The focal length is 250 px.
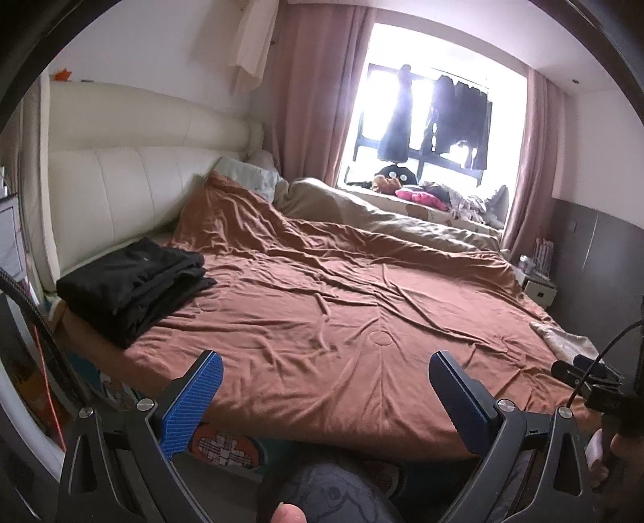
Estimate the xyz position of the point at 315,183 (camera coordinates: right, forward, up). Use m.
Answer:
(-0.047, 1.358, 0.548)

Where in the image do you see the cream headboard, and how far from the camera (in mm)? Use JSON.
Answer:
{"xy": [133, 177], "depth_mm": 661}

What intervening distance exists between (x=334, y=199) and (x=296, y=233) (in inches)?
16.66

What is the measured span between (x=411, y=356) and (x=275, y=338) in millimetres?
276

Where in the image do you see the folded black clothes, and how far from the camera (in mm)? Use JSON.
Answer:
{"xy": [133, 277], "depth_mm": 368}

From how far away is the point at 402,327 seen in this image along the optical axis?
1.859 ft

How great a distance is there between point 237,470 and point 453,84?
2.932 meters

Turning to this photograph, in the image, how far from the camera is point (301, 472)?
0.769 feet

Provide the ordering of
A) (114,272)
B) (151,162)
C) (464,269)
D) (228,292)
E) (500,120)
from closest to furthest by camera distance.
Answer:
(114,272), (228,292), (151,162), (464,269), (500,120)

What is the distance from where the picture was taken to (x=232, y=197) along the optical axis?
3.411ft

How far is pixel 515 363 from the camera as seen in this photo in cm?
45.2

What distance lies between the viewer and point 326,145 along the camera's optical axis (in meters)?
1.598

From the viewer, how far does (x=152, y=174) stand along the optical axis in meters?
0.756

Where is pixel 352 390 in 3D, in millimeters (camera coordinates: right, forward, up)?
(47, 365, -180)

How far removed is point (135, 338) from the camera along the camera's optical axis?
0.348 metres

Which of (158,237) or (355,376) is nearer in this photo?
(355,376)

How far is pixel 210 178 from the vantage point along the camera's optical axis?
1078 millimetres

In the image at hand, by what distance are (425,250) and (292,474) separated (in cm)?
104.5

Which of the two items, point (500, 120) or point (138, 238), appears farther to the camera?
point (500, 120)
